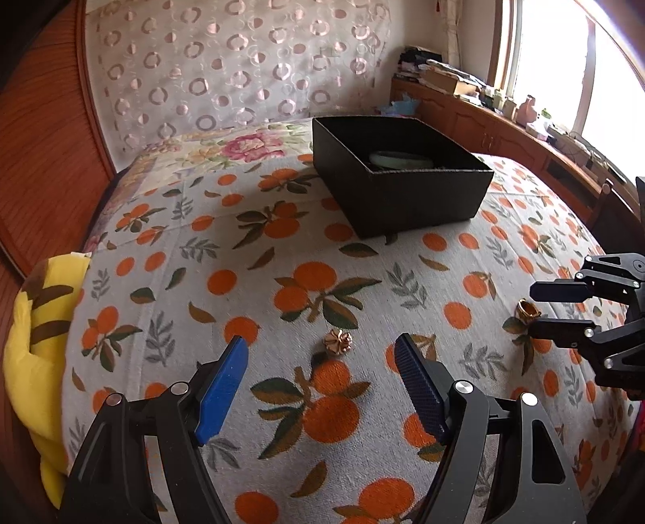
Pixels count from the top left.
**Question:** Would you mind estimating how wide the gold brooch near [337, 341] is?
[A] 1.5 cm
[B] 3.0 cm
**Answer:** [A]

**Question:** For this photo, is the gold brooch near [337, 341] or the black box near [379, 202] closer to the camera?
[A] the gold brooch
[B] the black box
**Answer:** [A]

